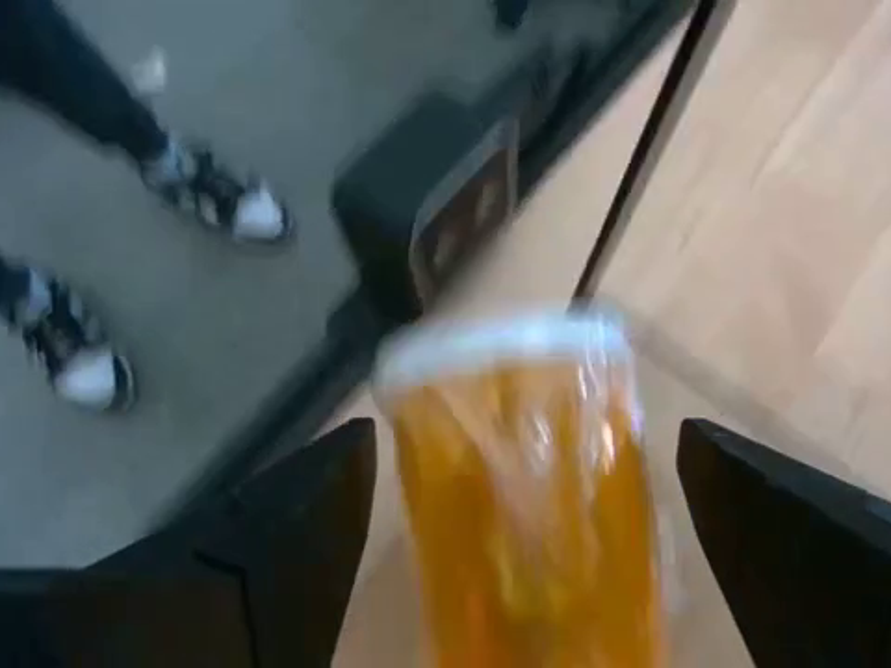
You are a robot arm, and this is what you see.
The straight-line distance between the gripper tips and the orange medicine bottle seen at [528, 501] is 2.1 cm.
